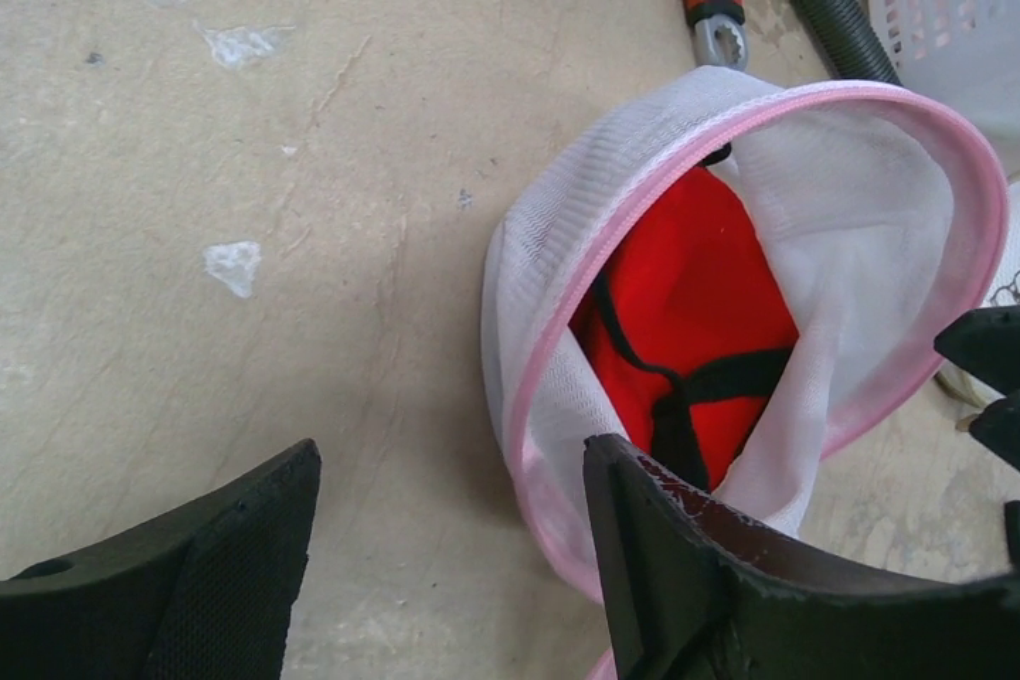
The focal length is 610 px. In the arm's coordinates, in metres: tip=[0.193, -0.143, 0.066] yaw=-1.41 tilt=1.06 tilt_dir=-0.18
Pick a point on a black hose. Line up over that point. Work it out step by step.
Black hose: pixel (845, 41)
Going straight down, the gripper lands at: (373, 443)
Offset right in the picture ≈ 0.269 m
Offset up in the picture ≈ 0.228 m
Picture right, in the arm's axes = (cos(yaw), sin(yaw)) = (cos(-1.41), sin(-1.41)) = (0.160, -0.987)
Picture up, in the arm's axes = (-sin(yaw), cos(yaw)) = (0.987, 0.160)
Move = offset right * picture right + offset up * picture up = 0.269 * (0.160, -0.987) + 0.228 * (0.987, 0.160) = (0.268, -0.229) m
Target = tip + move = (0.193, -0.143) + (0.268, -0.229) = (0.461, -0.372) m
Distance to move = sqrt(0.268^2 + (-0.229)^2) = 0.353 m
Lined up before the move (within 0.02 m)? 0.353 >= 0.02, so no
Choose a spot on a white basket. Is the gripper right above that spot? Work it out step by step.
White basket: pixel (986, 55)
Going straight down, the gripper lands at: (373, 443)
Offset right in the picture ≈ 0.309 m
Offset up in the picture ≈ 0.203 m
Picture right, in the arm's axes = (cos(yaw), sin(yaw)) = (cos(-1.41), sin(-1.41)) = (0.160, -0.987)
Picture up, in the arm's axes = (-sin(yaw), cos(yaw)) = (0.987, 0.160)
Move = offset right * picture right + offset up * picture up = 0.309 * (0.160, -0.987) + 0.203 * (0.987, 0.160) = (0.250, -0.273) m
Target = tip + move = (0.193, -0.143) + (0.250, -0.273) = (0.443, -0.416) m
Distance to move = sqrt(0.250^2 + (-0.273)^2) = 0.370 m
Lined up (within 0.02 m)? 0.370 >= 0.02, so no
